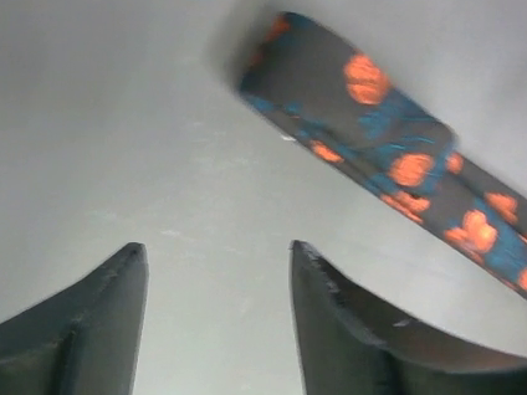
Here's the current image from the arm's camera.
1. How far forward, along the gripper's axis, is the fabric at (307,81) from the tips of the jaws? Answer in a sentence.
The forward offset of the fabric at (307,81) from the gripper's fingertips along the gripper's pointing direction is 7 centimeters.
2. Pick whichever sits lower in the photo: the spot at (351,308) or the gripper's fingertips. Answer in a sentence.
The spot at (351,308) is lower in the photo.
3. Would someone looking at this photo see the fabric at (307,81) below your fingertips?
No.
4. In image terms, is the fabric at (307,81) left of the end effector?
No
